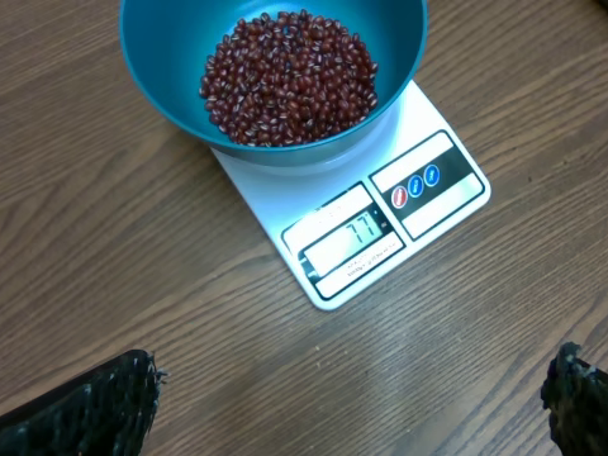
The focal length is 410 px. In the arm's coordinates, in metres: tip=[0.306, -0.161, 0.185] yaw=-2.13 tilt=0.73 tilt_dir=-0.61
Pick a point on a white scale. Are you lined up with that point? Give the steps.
White scale: at (351, 210)
Going straight down, the gripper lands at: (344, 354)
Error right in the picture ≈ 0.003 m
Error up in the picture ≈ 0.095 m
Picture right, in the arm's axes = (cos(yaw), sin(yaw)) = (cos(-2.13), sin(-2.13)) = (-0.531, -0.848)
Picture up, in the arm's axes = (-sin(yaw), cos(yaw)) = (0.848, -0.531)
Move = error right × picture right + error up × picture up = 0.003 × (-0.531, -0.848) + 0.095 × (0.848, -0.531) = (0.079, -0.053) m
Target = tip + move = (0.306, -0.161) + (0.079, -0.053) = (0.385, -0.214) m
Distance to move = √(0.079² + (-0.053)²) = 0.095 m
Lined up (within 0.02 m)? 0.095 ≥ 0.02, so no
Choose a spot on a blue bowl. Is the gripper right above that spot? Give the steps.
Blue bowl: at (171, 31)
Going straight down, the gripper lands at: (344, 354)
Error right in the picture ≈ -0.111 m
Error up in the picture ≈ 0.191 m
Picture right, in the arm's axes = (cos(yaw), sin(yaw)) = (cos(-2.13), sin(-2.13)) = (-0.531, -0.848)
Picture up, in the arm's axes = (-sin(yaw), cos(yaw)) = (0.848, -0.531)
Move = error right × picture right + error up × picture up = -0.111 × (-0.531, -0.848) + 0.191 × (0.848, -0.531) = (0.221, -0.007) m
Target = tip + move = (0.306, -0.161) + (0.221, -0.007) = (0.527, -0.168) m
Distance to move = √(0.221² + (-0.007)²) = 0.221 m
Lined up (within 0.02 m)? 0.221 ≥ 0.02, so no
